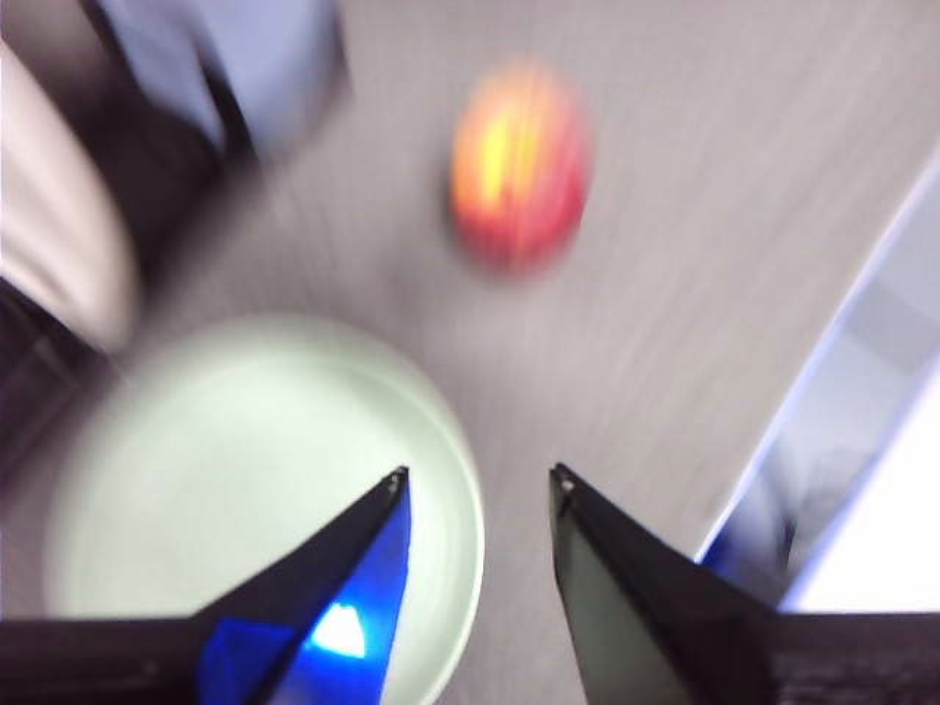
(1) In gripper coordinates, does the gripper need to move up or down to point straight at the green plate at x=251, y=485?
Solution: The gripper should go down.
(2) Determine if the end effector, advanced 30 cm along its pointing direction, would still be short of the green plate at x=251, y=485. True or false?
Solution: false
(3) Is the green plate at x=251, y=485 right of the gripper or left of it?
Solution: Hmm, left.
